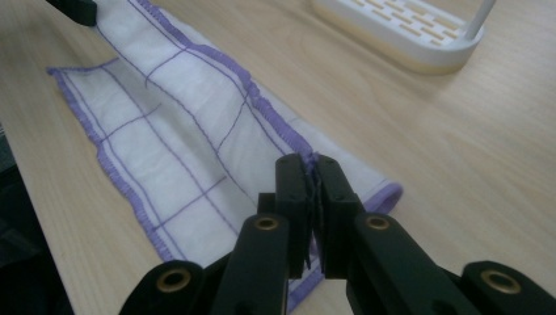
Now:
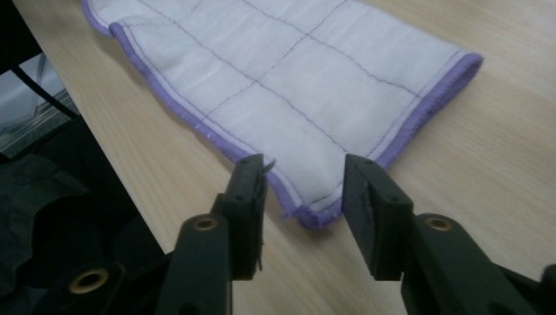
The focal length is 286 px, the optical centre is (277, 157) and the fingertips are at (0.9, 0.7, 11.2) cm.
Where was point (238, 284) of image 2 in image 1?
out of view
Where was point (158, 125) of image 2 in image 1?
[110, 225]
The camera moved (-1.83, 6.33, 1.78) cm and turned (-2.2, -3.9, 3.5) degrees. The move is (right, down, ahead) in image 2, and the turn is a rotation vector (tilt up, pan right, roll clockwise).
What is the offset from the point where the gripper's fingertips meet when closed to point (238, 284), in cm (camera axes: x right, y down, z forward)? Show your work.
Same point in image 1: out of view, so can't triangulate
Estimated depth ≈ 12.5 cm
Right of the camera = (x - centre x) · depth / focal length = (238 - 277) · 12.5 / 286 = -1.7 cm
Down from the camera = (y - centre y) · depth / focal length = (284 - 157) · 12.5 / 286 = 5.6 cm
Offset = (right, down, depth) - fingertips = (-1.7, 5.6, 12.5) - (0.9, 0.7, 11.2) = (-2.6, 4.9, 1.3) cm
Would the fingertips close on that exact spot? no
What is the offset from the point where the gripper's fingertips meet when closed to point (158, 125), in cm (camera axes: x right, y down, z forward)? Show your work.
Same point in image 1: (110, 225)
Lens distortion: small
Without the rotation = (110, 225) rotated by (2.2, 3.9, -3.5) degrees = (140, 220)
Disparity in y = 220 - 125 = 95 px
Pixels from centre = 220 - 157 = 63 px
Depth = (focal length · move down - pixels from centre · move ahead) / disparity = (286 · 6.33 - 63 · 1.78) / 95 = (1810.38 - 112.14) / 95 = 1698.24 / 95 = 17.9 cm
Right of the camera = (x - centre x) · depth / focal length = (158 - 277) · 17.9 / 286 = -7.4 cm
Down from the camera = (y - centre y) · depth / focal length = (125 - 157) · 17.9 / 286 = -2.0 cm
Offset = (right, down, depth) - fingertips = (-7.4, -2.0, 17.9) - (0.9, 0.7, 11.2) = (-8.3, -2.7, 6.7) cm
Would the fingertips close on that exact spot? no
